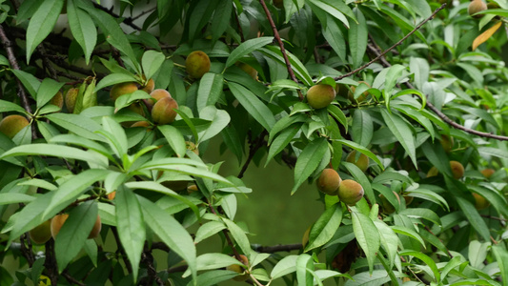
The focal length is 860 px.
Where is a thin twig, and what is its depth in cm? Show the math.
Position in the image: (394, 46)
Opposite edges: (335, 78), (445, 6)
Apparent size = sqrt((445 - 335)^2 + (78 - 6)^2) = 131 px
True size: about 18.4 cm
Distance from the camera = focal length * true size / apparent size = 860 * 18.4 / 131 = 120.8 cm
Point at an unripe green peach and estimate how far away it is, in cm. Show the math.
Position in the image: (320, 95)
Opposite edges: (307, 101), (335, 91)
Apparent size = sqrt((335 - 307)^2 + (101 - 91)^2) = 30 px
True size: about 4.0 cm
Distance from the camera = focal length * true size / apparent size = 860 * 4.0 / 30 = 114.7 cm
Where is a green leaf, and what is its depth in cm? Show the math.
Position in the image: (52, 202)
Opposite edges: (10, 234), (104, 170)
Apparent size = sqrt((104 - 10)^2 + (234 - 170)^2) = 114 px
True size: about 12.0 cm
Distance from the camera = focal length * true size / apparent size = 860 * 12.0 / 114 = 90.5 cm
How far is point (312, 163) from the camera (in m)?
1.151
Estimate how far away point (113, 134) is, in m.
0.962
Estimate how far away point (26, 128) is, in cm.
113.2
